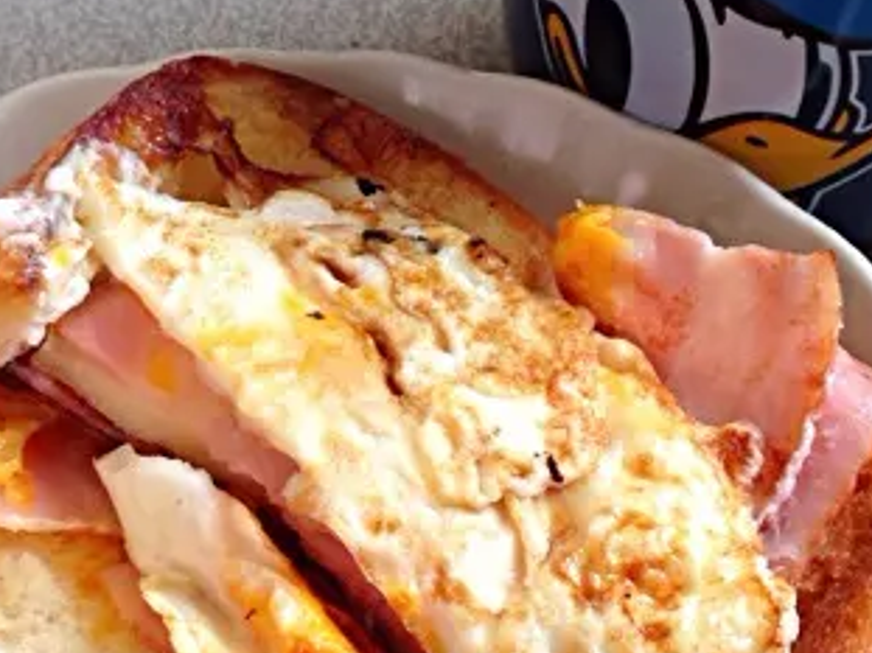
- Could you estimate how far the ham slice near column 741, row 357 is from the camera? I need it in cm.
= 35.0
